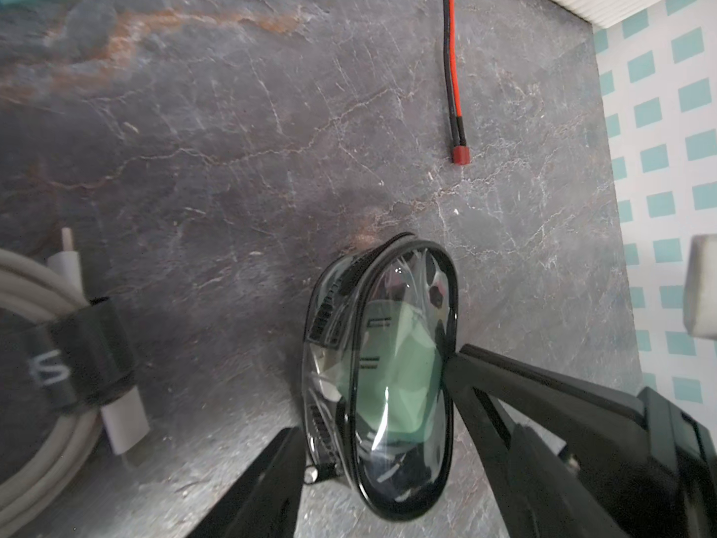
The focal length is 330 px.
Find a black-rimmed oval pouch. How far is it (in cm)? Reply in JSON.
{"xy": [357, 419], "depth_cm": 11.8}
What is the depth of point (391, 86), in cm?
19.5
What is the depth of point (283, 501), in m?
0.084
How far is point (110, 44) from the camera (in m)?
0.112
